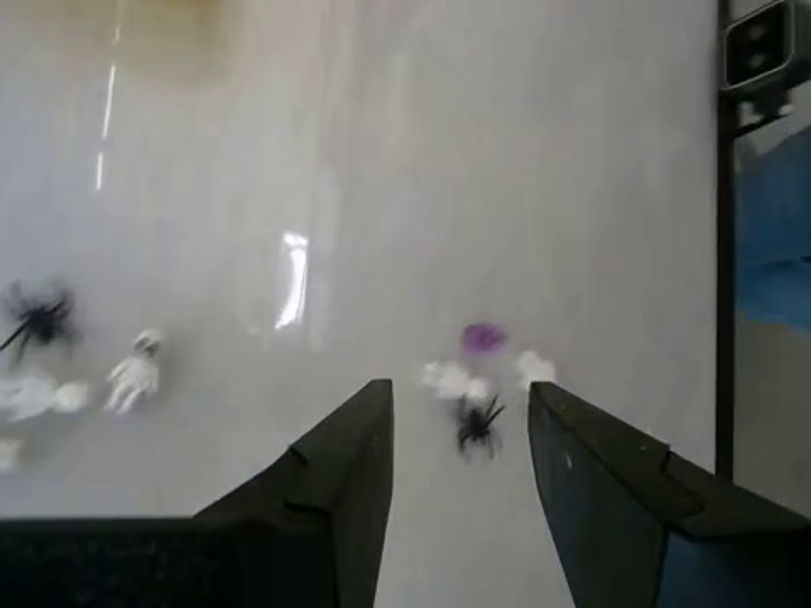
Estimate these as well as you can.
Moving the small purple trinket located at <482, 335> over to the white skeleton located at <136, 374> requires a horizontal shift in the frame to the left.
To reach the black spider located at <39, 313>, the small purple trinket located at <482, 335> would have to move horizontally in the image, toward the left.
